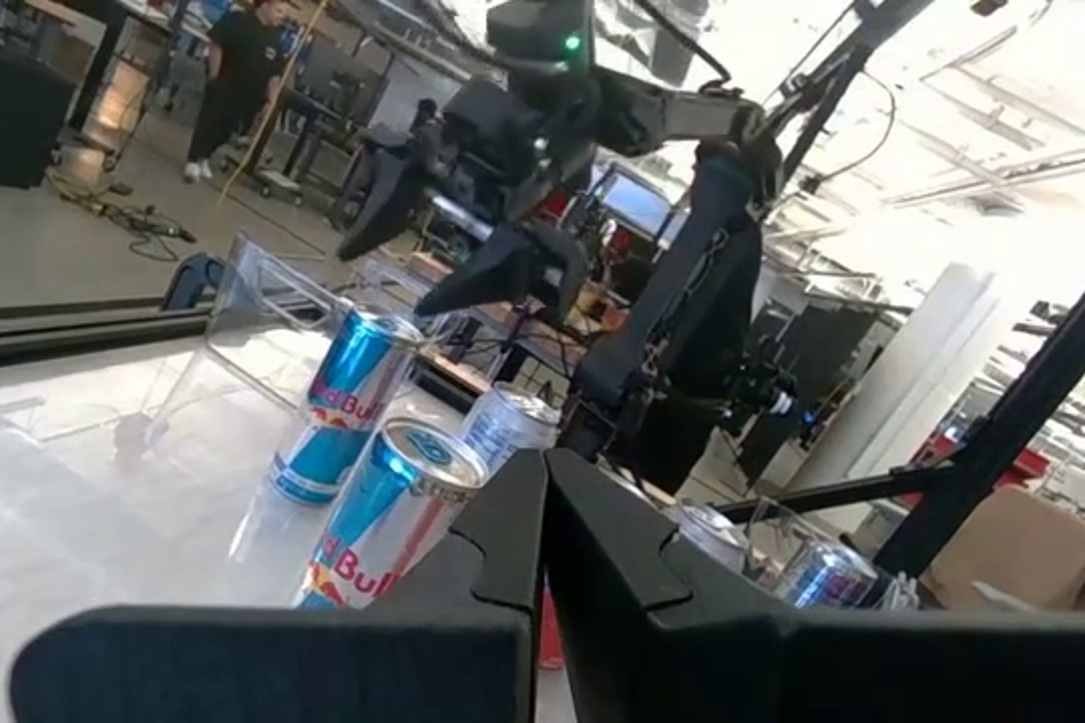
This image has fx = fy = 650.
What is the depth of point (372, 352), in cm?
42.6
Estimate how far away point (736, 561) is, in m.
0.432
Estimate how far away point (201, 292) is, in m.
0.694
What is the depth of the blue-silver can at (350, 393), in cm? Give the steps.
Physical size ≈ 13.8 cm
Endpoints: (295, 500), (391, 315)
Apparent size = √((391 − 295)² + (500 − 315)²) = 208 px
Distance = focal length × physical size / apparent size = 650 × 13.8 / 208 = 43.1 cm
